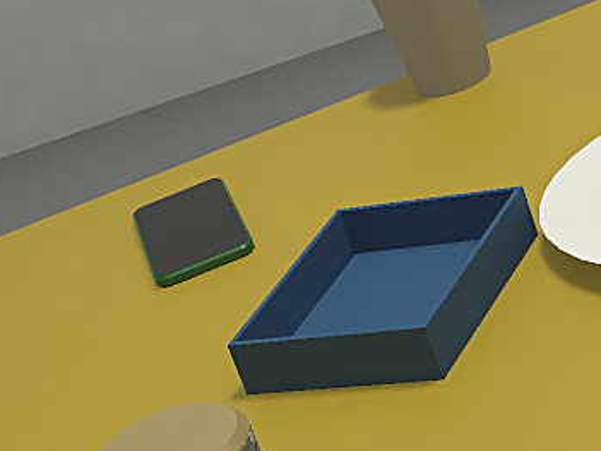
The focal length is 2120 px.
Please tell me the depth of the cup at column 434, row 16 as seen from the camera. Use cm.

Around 146 centimeters.

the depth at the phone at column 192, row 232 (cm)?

Around 140 centimeters.

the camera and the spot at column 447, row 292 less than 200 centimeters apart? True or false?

True.

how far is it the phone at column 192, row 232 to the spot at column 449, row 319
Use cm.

Around 32 centimeters.

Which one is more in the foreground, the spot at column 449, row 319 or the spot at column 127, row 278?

The spot at column 449, row 319.

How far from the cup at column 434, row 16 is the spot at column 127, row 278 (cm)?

Around 28 centimeters.

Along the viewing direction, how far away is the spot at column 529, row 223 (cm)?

Around 122 centimeters.

